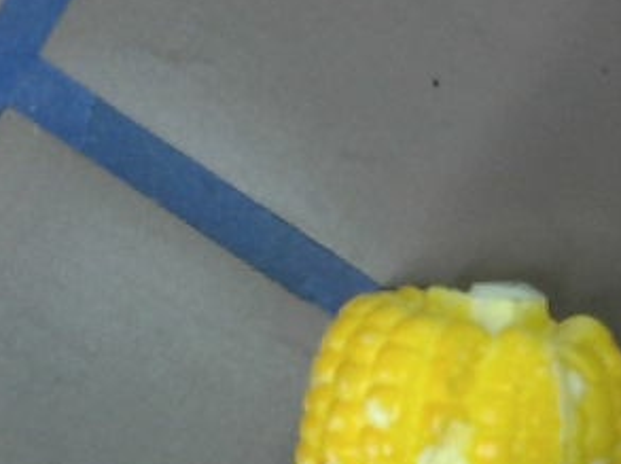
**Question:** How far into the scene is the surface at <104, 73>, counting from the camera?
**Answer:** 176 mm.

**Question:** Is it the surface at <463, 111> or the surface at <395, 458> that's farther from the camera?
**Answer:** The surface at <463, 111>.

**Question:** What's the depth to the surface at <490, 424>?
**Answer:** 125 mm.

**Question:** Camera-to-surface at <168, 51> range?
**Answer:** 176 mm.

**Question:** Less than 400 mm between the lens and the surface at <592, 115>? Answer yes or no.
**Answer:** Yes.

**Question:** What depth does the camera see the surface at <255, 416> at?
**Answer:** 175 mm.

